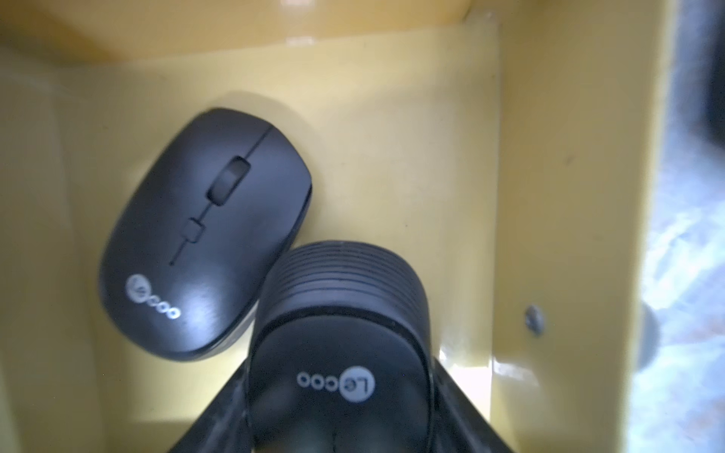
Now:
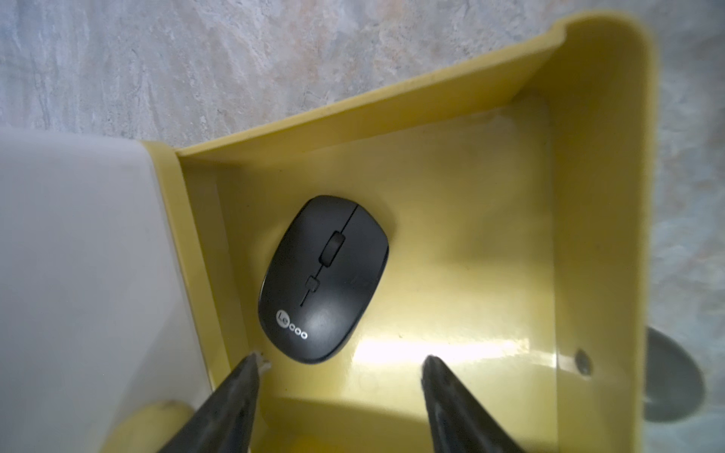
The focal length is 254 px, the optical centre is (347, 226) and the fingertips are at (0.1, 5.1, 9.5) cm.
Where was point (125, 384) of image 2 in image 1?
out of view
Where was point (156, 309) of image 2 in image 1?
out of view
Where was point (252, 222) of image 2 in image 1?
[110, 152]
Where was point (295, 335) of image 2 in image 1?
[157, 313]
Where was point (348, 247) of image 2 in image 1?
[254, 180]
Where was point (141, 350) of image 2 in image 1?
out of view
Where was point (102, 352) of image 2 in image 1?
out of view
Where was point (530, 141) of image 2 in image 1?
[477, 76]
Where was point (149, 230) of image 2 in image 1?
out of view
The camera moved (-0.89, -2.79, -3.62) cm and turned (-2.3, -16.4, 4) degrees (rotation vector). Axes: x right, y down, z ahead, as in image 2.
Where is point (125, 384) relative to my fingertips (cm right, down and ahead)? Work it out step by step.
Match in image 1: out of view, so can't triangulate
Depth by eye ≈ 8.5 cm
Right of the camera ≈ -7.4 cm
Down from the camera ≈ 4.9 cm
Offset = (right, down, depth) − fingertips = (-7.4, 4.9, 8.5) − (0.1, 5.1, 9.5) = (-7.5, -0.2, -1.0) cm
Would the fingertips close on that exact spot? no
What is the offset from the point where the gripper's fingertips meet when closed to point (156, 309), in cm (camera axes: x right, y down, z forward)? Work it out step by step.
Match in image 1: out of view, so can't triangulate
Depth by eye ≈ 9.6 cm
Right of the camera ≈ -7.2 cm
Down from the camera ≈ 2.9 cm
Offset = (right, down, depth) − fingertips = (-7.2, 2.9, 9.6) − (0.1, 5.1, 9.5) = (-7.3, -2.2, 0.1) cm
Would the fingertips close on that exact spot? no
